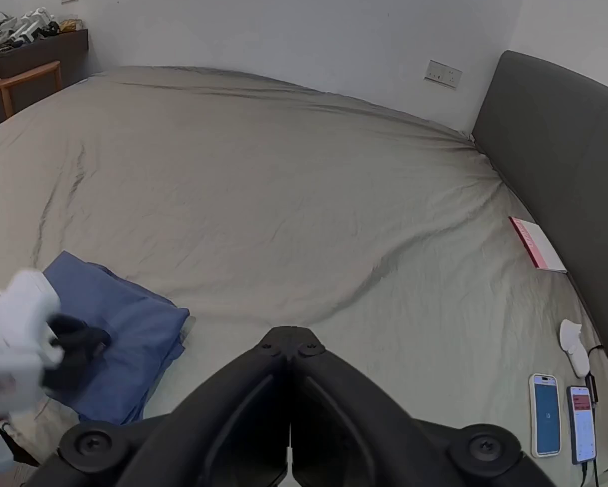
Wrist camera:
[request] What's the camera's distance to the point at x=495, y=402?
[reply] 33.0 centimeters
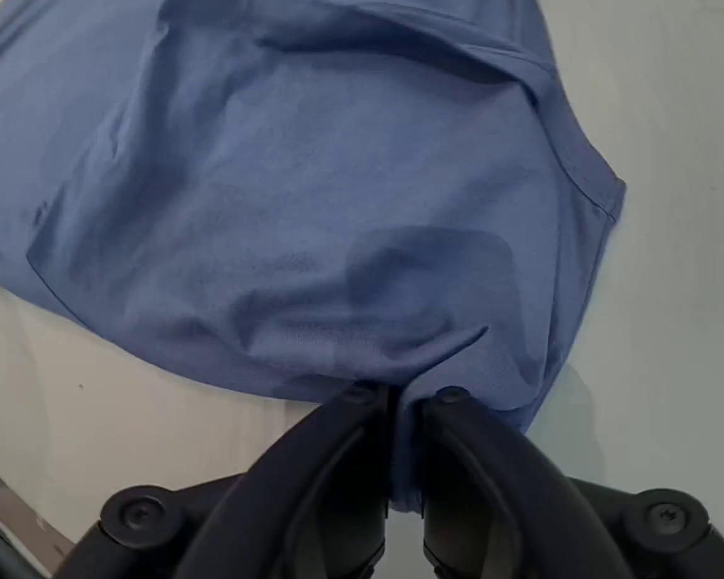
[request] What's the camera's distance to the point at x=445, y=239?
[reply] 13.1 centimeters
